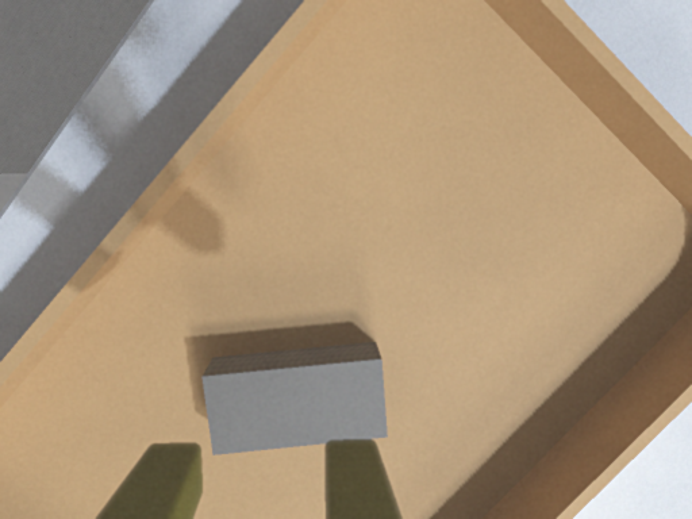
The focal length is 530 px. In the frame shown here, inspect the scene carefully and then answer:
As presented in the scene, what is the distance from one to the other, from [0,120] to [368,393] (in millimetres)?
1062

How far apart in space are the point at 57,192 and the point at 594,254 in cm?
17.0

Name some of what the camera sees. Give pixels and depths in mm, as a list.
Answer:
- block (295, 398): 156 mm
- tray (398, 235): 166 mm

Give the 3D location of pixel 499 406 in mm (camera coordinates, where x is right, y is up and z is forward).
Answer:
(52, -50, 178)

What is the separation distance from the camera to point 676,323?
0.577 feet

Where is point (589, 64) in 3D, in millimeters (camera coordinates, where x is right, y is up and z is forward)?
(66, 53, 141)

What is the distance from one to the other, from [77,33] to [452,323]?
3.335 feet

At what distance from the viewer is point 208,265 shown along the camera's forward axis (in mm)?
164

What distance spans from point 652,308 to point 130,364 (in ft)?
0.564

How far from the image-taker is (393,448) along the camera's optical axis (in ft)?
0.585

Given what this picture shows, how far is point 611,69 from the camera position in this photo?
13.8cm

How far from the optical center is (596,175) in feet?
0.545

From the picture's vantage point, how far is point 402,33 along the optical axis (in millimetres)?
156

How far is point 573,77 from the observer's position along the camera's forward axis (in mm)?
154

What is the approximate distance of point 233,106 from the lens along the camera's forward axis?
5.28 inches

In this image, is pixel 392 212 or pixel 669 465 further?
pixel 669 465

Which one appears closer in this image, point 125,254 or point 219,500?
point 125,254
